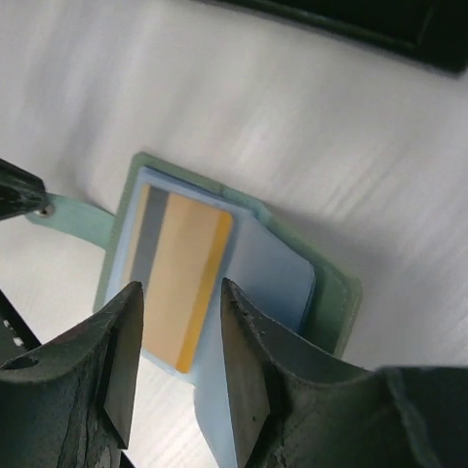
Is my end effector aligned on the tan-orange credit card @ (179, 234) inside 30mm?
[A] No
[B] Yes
B
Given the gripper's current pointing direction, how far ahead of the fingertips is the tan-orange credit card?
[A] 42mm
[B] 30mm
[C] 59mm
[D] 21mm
A
